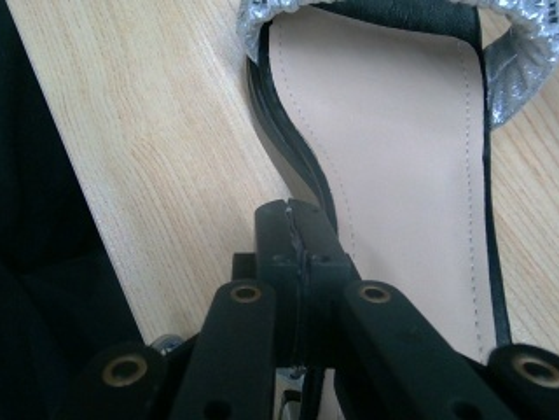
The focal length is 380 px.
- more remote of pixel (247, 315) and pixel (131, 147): pixel (131, 147)
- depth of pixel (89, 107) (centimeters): 14.4
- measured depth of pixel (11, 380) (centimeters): 14.1
